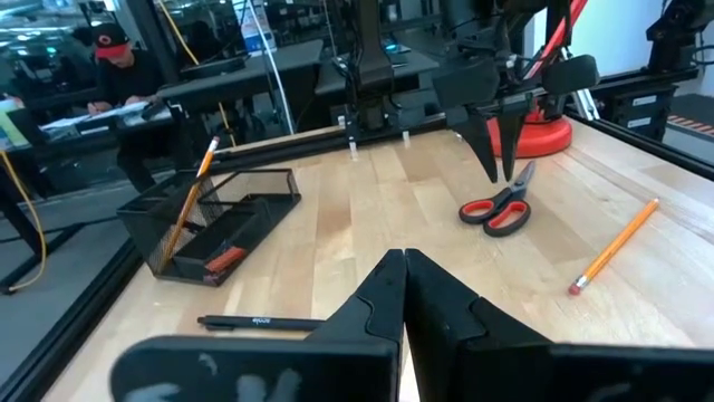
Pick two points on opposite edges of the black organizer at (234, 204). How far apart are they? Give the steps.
Physical span ≈ 22.3 cm
Edge pixels: (145, 261), (292, 171)
Span in pixels = √((292 − 145)² + (261 − 171)²) = 172 px
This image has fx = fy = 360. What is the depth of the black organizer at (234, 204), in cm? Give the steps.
Depth = focal length × physical span ÷ span in pixels = 360 × 22.3 ÷ 172 = 46.7 cm
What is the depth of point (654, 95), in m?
0.711
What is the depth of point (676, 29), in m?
0.693
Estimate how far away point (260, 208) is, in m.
0.470
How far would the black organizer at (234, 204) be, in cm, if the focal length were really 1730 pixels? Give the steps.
Depth = focal length × physical span ÷ span in pixels = 1730 × 22.3 ÷ 172 = 224.3 cm
